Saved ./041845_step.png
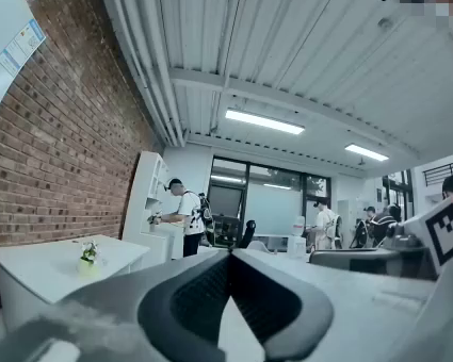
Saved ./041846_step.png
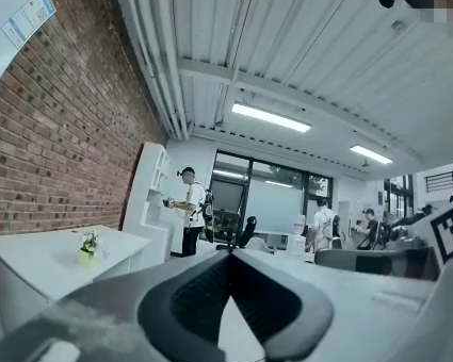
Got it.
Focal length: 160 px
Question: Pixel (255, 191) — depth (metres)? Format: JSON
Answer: {"answer_m": 3.95}

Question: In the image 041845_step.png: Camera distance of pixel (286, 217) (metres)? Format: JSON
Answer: {"answer_m": 3.99}

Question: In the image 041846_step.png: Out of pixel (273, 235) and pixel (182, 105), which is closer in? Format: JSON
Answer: {"answer": "pixel (182, 105)"}

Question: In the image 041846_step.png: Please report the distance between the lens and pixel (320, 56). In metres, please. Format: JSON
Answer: {"answer_m": 1.34}

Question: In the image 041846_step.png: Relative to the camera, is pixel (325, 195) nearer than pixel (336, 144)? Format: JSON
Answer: {"answer": false}

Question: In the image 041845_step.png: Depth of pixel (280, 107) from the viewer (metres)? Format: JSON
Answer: {"answer_m": 2.36}

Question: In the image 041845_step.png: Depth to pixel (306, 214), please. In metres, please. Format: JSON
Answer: {"answer_m": 4.05}

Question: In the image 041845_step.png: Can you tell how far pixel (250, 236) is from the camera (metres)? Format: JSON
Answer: {"answer_m": 2.90}

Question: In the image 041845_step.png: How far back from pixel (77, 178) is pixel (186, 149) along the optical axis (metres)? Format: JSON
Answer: {"answer_m": 2.58}

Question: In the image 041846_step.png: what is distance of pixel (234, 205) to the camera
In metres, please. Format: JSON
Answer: {"answer_m": 3.87}

